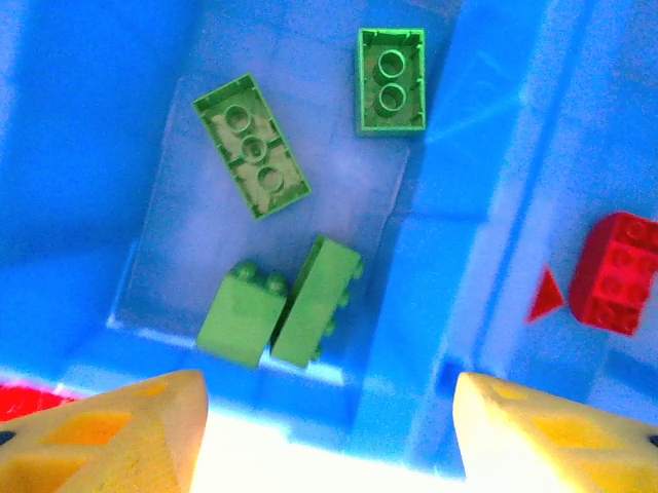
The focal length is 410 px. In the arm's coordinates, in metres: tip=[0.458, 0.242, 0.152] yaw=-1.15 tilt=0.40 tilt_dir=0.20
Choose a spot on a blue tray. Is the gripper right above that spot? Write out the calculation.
Blue tray: at (126, 221)
Spot straight below the gripper: (312, 301)
Gap right in the image ≈ -0.088 m
Gap up in the image ≈ 0.037 m
Image right, in the arm's axes = (cos(yaw), sin(yaw)) = (cos(-1.15), sin(-1.15)) = (0.408, -0.913)
Image up, in the arm's axes = (-sin(yaw), cos(yaw)) = (0.913, 0.408)
Move = gap right · image right + gap up · image up = -0.088 · (0.408, -0.913) + 0.037 · (0.913, 0.408) = (-0.002, 0.095) m
Target = tip + move = (0.458, 0.242) + (-0.002, 0.095) = (0.456, 0.337) m
Length of the move = √((-0.002)² + 0.095²) = 0.095 m
Lined up (within 0.02 m)? 0.095 ≥ 0.02, so no
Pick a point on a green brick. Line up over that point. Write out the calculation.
Green brick: at (239, 120)
Spot straight below the gripper: (312, 301)
Gap right in the image ≈ -0.035 m
Gap up in the image ≈ 0.087 m
Image right, in the arm's axes = (cos(yaw), sin(yaw)) = (cos(-1.15), sin(-1.15)) = (0.408, -0.913)
Image up, in the arm's axes = (-sin(yaw), cos(yaw)) = (0.913, 0.408)
Move = gap right · image right + gap up · image up = -0.035 · (0.408, -0.913) + 0.087 · (0.913, 0.408) = (0.065, 0.067) m
Target = tip + move = (0.458, 0.242) + (0.065, 0.067) = (0.523, 0.309) m
Length of the move = √(0.065² + 0.067²) = 0.093 m
Already lined up (within 0.02 m)? 0.093 ≥ 0.02, so no
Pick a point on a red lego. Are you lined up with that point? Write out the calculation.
Red lego: at (618, 266)
Spot straight below the gripper: (312, 301)
Gap right in the image ≈ 0.163 m
Gap up in the image ≈ 0.015 m
Image right, in the arm's axes = (cos(yaw), sin(yaw)) = (cos(-1.15), sin(-1.15)) = (0.408, -0.913)
Image up, in the arm's axes = (-sin(yaw), cos(yaw)) = (0.913, 0.408)
Move = gap right · image right + gap up · image up = 0.163 · (0.408, -0.913) + 0.015 · (0.913, 0.408) = (0.080, -0.143) m
Target = tip + move = (0.458, 0.242) + (0.080, -0.143) = (0.538, 0.099) m
Length of the move = √(0.080² + (-0.143)²) = 0.164 m
Lined up (within 0.02 m)? 0.164 ≥ 0.02, so no
